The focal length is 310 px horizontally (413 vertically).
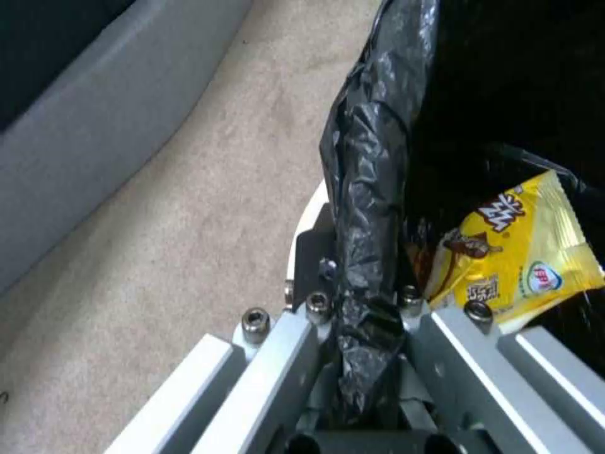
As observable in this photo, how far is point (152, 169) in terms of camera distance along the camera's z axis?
59.3 centimetres

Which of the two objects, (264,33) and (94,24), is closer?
(94,24)

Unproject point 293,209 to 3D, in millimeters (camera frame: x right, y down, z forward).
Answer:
(-14, -24, 503)

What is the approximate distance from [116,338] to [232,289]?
0.176 m

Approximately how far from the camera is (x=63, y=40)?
0.435 meters

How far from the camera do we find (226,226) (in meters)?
0.508

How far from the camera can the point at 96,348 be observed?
0.442 m

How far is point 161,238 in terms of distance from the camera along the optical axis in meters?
0.514

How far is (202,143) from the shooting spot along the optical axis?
0.602m

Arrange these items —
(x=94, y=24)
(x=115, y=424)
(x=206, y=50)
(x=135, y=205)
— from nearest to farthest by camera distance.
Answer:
1. (x=115, y=424)
2. (x=94, y=24)
3. (x=135, y=205)
4. (x=206, y=50)

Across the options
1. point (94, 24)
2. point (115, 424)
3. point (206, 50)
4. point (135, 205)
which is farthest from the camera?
point (206, 50)

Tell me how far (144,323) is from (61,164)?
0.236m

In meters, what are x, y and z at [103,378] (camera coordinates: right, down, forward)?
(-0.274, 0.154, 0.421)

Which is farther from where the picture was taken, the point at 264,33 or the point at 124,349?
the point at 264,33

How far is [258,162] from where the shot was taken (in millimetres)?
560

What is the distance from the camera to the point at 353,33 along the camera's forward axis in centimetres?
69.4

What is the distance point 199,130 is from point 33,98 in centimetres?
25.8

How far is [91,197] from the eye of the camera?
1.793ft

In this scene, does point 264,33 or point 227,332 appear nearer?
point 227,332

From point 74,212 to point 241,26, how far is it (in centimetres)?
49.5

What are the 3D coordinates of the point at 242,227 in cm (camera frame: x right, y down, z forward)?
(-9.7, -0.2, 50.2)

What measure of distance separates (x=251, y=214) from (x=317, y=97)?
238 millimetres

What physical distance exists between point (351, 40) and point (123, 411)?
0.666 metres
